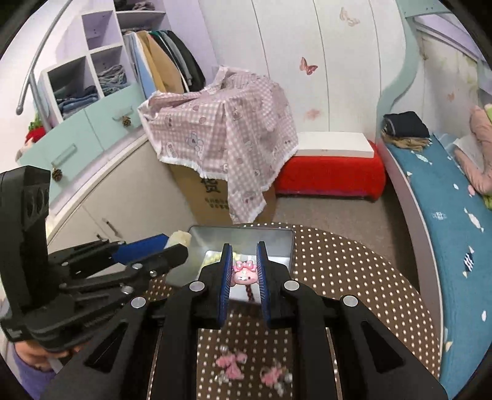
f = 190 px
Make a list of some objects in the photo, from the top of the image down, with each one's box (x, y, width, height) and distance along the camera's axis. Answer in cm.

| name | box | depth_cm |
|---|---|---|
| black hanging jacket | [165, 30, 40, 61] | 107.4 |
| pink checkered cloth | [139, 67, 159, 156] | 70.2 |
| white flat box | [295, 132, 79, 26] | 106.5 |
| red fabric stool | [275, 142, 111, 59] | 108.2 |
| brown cardboard box | [168, 164, 108, 62] | 105.4 |
| pink plush toy | [231, 260, 27, 27] | 11.9 |

